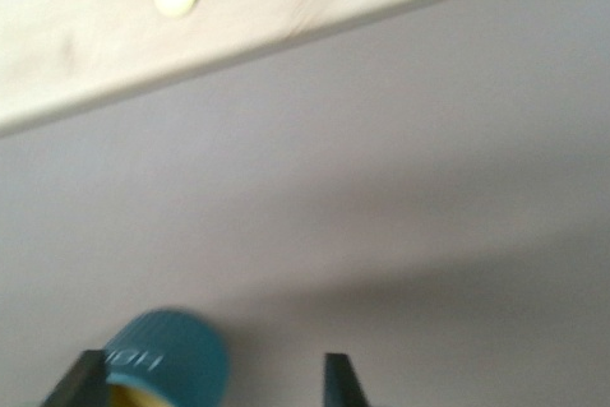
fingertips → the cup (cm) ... 9.2
